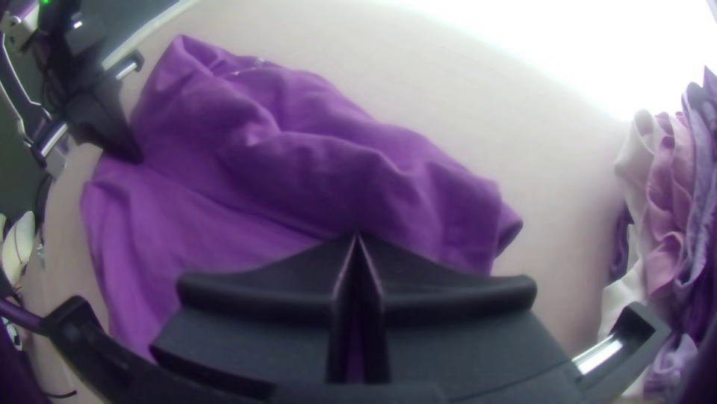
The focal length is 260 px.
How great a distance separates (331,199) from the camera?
120 mm

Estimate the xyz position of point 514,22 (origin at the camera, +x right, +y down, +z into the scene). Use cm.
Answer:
(24.3, -23.4, 29.7)

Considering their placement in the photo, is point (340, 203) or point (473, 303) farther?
point (340, 203)

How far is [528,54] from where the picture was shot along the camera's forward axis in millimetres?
247

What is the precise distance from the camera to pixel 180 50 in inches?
6.52

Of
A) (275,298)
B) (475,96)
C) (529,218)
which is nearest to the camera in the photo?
(275,298)

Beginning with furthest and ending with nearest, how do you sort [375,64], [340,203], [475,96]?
[375,64], [475,96], [340,203]

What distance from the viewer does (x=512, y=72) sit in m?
0.23

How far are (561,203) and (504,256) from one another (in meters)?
0.07

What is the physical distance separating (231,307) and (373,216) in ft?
0.27

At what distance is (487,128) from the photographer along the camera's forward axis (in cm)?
18.9

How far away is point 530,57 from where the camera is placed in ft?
0.80

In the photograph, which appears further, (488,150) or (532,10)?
(532,10)

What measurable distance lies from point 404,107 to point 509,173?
0.327 ft

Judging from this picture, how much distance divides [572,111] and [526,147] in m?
0.10

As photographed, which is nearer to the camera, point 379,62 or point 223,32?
point 379,62

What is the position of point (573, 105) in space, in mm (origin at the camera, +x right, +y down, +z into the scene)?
(235, -73, 200)

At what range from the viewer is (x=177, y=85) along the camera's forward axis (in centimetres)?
14.8

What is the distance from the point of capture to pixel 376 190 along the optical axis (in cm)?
11.4

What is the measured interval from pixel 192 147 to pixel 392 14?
298 mm

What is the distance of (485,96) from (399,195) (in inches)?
6.20

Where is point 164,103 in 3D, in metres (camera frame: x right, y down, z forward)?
(-0.150, -0.052, 0.150)

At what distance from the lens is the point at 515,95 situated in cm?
20.8
